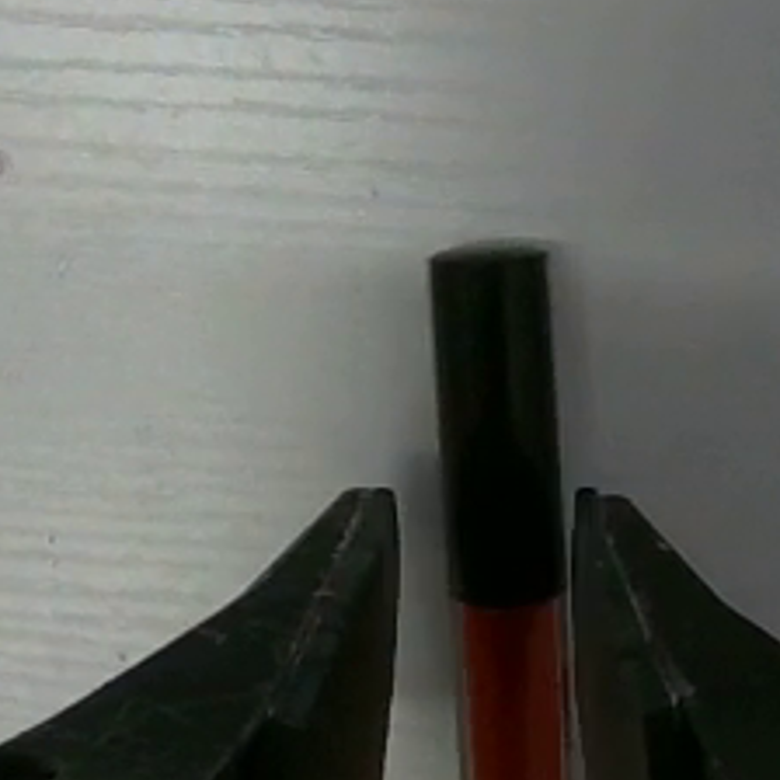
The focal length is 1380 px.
If this photo were rotated 180 degrees, which side would the red tube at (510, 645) be on, left or right?
Left
Reading the image line by line, starting at the top like a page of text, which of the red tube or the black cap at (503, 506) comes later?
The red tube
